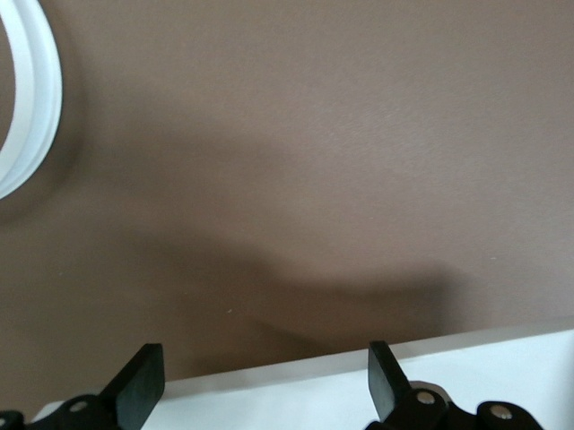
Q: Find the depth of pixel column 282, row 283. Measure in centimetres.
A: 21.7 centimetres.
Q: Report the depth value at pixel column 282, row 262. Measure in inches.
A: 8.4 inches.
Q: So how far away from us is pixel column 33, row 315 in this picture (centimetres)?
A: 20.9 centimetres.
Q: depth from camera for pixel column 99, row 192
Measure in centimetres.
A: 19.4 centimetres.
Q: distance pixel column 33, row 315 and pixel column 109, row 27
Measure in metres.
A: 0.172 metres.
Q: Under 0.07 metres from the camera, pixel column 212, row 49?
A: No.
